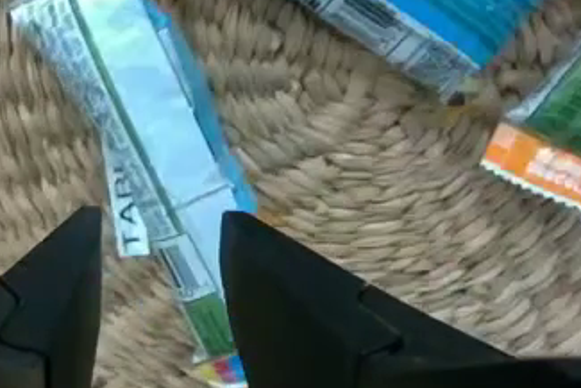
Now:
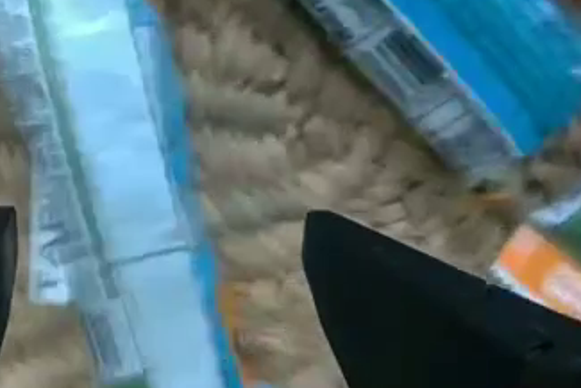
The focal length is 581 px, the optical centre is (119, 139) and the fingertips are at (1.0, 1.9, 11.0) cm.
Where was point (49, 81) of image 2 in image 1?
[104, 80]
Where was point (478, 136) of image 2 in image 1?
[438, 59]
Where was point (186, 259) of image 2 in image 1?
[230, 194]
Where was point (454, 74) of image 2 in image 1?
[405, 15]
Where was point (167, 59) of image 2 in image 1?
[186, 50]
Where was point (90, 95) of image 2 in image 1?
[133, 86]
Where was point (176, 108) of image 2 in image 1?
[201, 84]
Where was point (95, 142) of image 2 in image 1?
[144, 118]
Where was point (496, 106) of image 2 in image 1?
[445, 33]
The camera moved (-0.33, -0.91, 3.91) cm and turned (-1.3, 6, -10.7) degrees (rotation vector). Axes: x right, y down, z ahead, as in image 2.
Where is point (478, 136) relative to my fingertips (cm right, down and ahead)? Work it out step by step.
Match in image 1: (438, 59)
Lens distortion: small
Without the rotation = (438, 59) rotated by (1.3, -6, 10.7) degrees = (374, 102)
Shift in x = 374 - 478 = -104 px
Pixels from centre = 374 - 119 = 255 px
Depth = (focal length · move right - pixels from centre · move ahead) / shift = (581 · (-0.33) - 255 · 3.91) / (-104) = (-191.73 - 997.05) / (-104) = -1188.78 / (-104) = 11.4 cm
Right of the camera = (x - centre x) · depth / focal length = (478 - 119) · 11.4 / 581 = 7.0 cm
Down from the camera = (y - centre y) · depth / focal length = (136 - 139) · 11.4 / 581 = -0.1 cm
Offset = (right, down, depth) - fingertips = (7.0, -0.1, 11.4) - (1.0, 1.9, 11.0) = (6.0, -2.0, 0.4) cm
Between the fingers? no
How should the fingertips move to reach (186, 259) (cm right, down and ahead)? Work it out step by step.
Match in image 1: (230, 194)
Lens distortion: small
Without the rotation = (230, 194) rotated by (1.3, -6, 10.7) degrees = (157, 194)
Shift in y = 194 - 259 = -65 px
Pixels from centre = 194 - 139 = 55 px
Depth = (focal length · move down - pixels from centre · move ahead) / shift = (581 · (-0.91) - 55 · 3.91) / (-65) = (-528.71 - 215.05) / (-65) = -743.76 / (-65) = 11.4 cm
Right of the camera = (x - centre x) · depth / focal length = (186 - 119) · 11.4 / 581 = 1.3 cm
Down from the camera = (y - centre y) · depth / focal length = (259 - 139) · 11.4 / 581 = 2.4 cm
Offset = (right, down, depth) - fingertips = (1.3, 2.4, 11.4) - (1.0, 1.9, 11.0) = (0.3, 0.5, 0.4) cm
Between the fingers? yes
